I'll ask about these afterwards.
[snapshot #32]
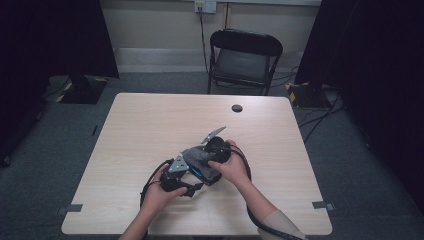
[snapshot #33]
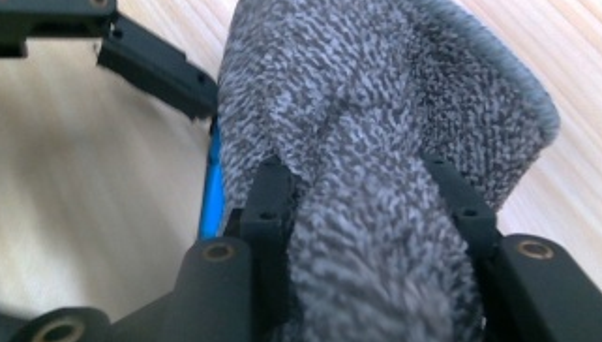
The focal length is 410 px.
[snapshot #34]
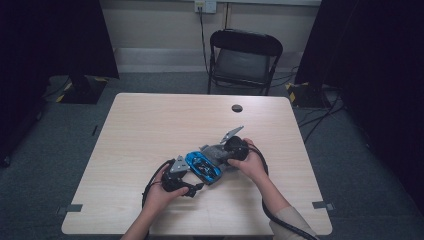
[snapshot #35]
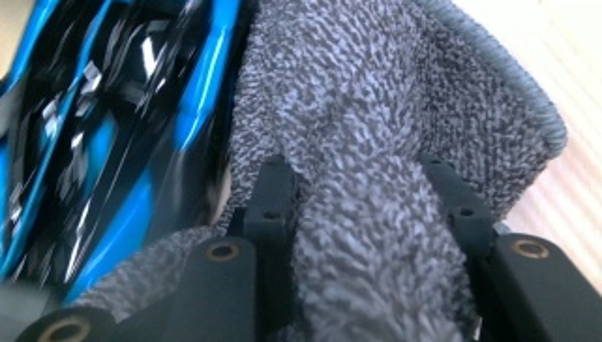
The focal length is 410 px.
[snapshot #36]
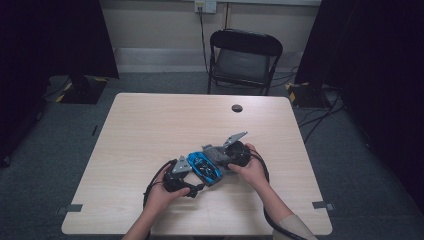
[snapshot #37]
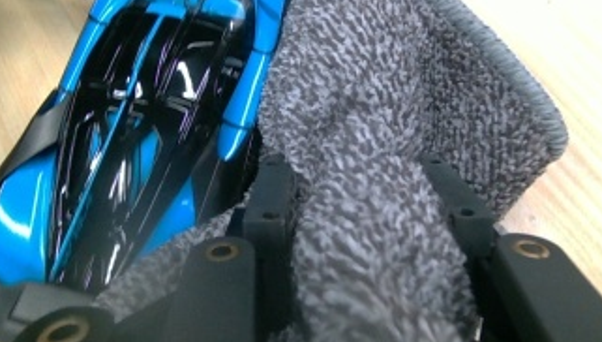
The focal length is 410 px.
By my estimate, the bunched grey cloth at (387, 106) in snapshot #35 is 8.7 cm from the camera.
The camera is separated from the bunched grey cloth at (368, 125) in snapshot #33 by 9.1 cm.
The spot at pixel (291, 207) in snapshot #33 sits 8.1 cm from the camera.
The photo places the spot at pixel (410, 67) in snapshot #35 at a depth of 9.2 cm.
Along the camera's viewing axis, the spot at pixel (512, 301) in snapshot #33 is 6.1 cm out.
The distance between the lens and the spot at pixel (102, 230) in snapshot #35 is 10.2 cm.
